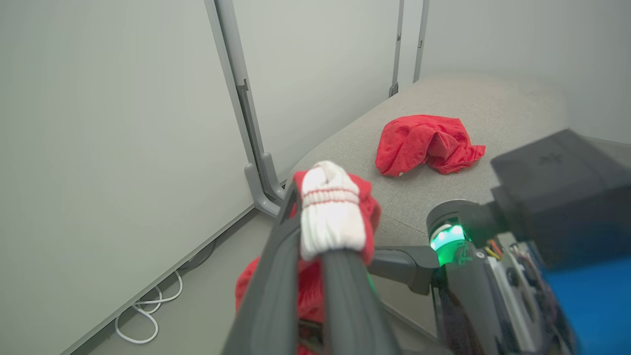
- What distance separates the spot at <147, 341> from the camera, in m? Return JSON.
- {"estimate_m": 0.584}
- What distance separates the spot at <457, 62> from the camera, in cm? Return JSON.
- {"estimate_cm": 118.6}
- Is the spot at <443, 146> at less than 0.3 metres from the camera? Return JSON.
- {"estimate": false}
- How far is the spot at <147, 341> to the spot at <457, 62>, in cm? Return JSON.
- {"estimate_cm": 163.2}
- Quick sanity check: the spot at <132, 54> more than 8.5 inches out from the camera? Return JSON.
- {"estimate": true}
